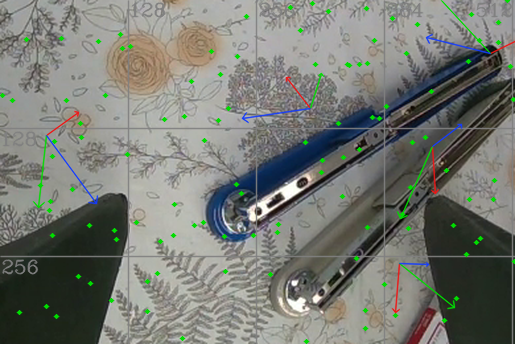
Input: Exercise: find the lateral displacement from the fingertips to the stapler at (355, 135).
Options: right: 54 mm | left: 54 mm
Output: right: 54 mm
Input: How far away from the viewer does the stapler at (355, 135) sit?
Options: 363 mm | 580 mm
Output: 363 mm
